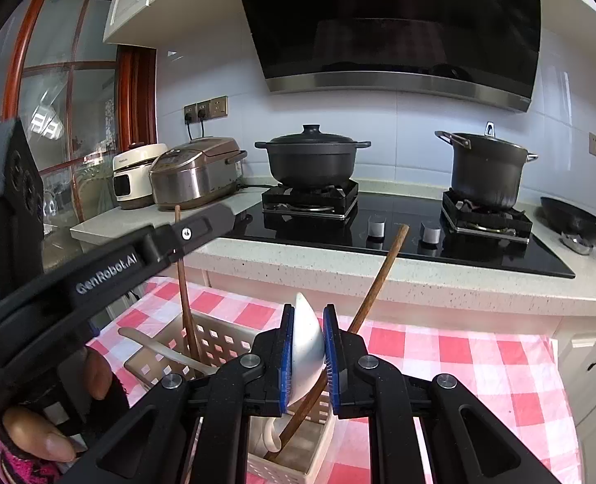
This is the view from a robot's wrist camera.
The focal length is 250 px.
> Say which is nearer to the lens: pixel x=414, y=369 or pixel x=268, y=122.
pixel x=414, y=369
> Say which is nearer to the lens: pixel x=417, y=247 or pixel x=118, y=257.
pixel x=118, y=257
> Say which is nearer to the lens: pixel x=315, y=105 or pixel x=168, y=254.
pixel x=168, y=254
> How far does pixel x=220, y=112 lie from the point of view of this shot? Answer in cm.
95.9
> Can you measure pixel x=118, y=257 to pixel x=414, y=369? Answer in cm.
35.4
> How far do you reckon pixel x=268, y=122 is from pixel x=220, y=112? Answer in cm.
23.9
